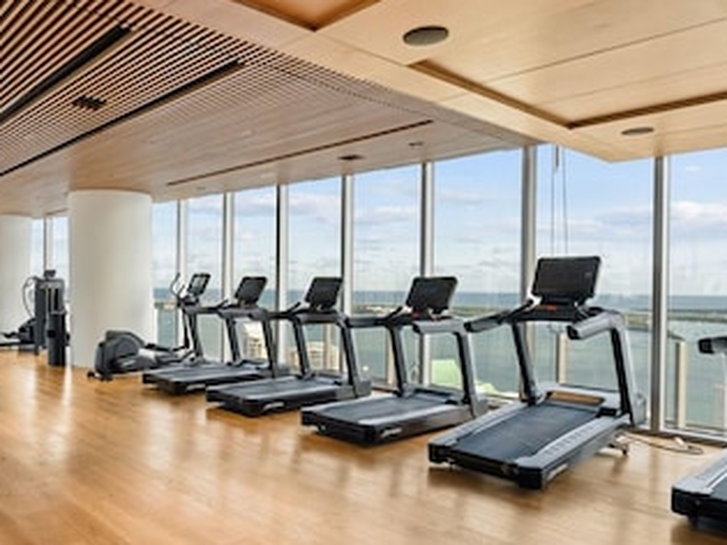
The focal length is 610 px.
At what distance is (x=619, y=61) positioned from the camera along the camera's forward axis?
455cm

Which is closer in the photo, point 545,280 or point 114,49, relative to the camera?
point 114,49

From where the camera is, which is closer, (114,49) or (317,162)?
(114,49)

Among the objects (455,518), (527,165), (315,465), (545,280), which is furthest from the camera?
(527,165)

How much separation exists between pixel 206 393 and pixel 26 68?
4.29 m

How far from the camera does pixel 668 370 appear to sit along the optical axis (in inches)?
275

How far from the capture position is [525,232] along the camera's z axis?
7590 millimetres

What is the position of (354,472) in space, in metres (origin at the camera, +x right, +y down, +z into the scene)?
(-0.11, 1.53, 4.76)

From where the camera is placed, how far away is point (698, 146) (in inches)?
262

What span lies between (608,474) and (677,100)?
292 cm

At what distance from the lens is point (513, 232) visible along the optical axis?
775 cm

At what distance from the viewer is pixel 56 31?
3811 millimetres

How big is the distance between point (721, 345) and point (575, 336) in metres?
1.06

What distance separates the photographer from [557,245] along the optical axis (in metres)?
7.58

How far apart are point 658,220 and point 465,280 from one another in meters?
2.01

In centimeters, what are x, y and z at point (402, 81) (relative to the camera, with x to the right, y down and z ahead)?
(24, -142, 478)

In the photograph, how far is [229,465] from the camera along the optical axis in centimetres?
464

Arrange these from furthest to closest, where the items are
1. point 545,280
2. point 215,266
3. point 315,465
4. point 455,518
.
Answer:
point 215,266, point 545,280, point 315,465, point 455,518

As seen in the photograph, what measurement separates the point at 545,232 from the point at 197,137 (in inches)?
161

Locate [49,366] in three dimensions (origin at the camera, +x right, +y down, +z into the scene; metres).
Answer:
(-5.32, 1.59, 9.44)

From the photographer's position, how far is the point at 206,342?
12.4 m

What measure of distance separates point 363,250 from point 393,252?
22.0 inches
